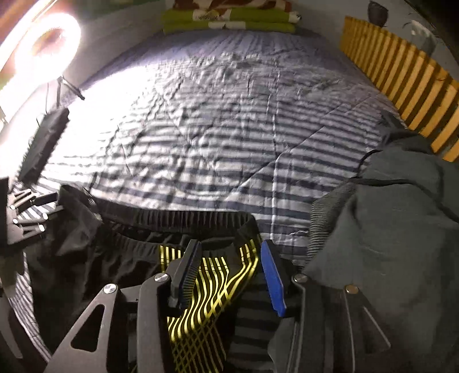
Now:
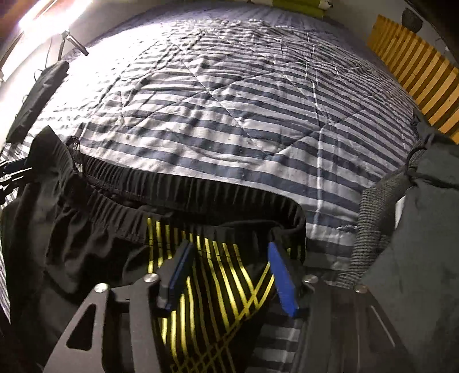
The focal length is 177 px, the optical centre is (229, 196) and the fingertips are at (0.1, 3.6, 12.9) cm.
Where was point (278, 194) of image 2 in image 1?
[242, 214]
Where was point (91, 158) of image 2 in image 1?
[110, 202]
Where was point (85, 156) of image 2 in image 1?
[104, 201]
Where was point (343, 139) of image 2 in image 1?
[297, 162]
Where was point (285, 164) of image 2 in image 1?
[246, 193]
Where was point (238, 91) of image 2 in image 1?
[210, 138]
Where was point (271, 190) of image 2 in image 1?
[237, 212]
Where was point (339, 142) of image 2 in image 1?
[292, 166]
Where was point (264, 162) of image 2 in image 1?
[230, 193]
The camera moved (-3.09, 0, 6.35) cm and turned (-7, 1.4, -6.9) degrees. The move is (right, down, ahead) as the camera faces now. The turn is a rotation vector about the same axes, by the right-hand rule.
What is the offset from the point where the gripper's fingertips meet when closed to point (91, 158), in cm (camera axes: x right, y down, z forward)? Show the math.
In image 1: (110, 202)
Lens distortion: too large to triangulate
Depth by eye ≈ 13.7 cm
Right of the camera ≈ -14.2 cm
Down from the camera ≈ -3.9 cm
Offset = (right, down, depth) - fingertips = (-14.2, -3.9, 13.7) - (0.1, 3.6, 12.9) = (-14.3, -7.5, 0.8) cm
Would closing now pinch that exact spot? no
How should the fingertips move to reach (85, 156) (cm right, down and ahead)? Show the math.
In image 1: (104, 201)
Lens distortion: too large to triangulate
Depth by eye ≈ 13.8 cm
Right of the camera ≈ -15.4 cm
Down from the camera ≈ -4.3 cm
Offset = (right, down, depth) - fingertips = (-15.4, -4.3, 13.8) - (0.1, 3.6, 12.9) = (-15.5, -7.9, 0.9) cm
Would closing now pinch that exact spot? no
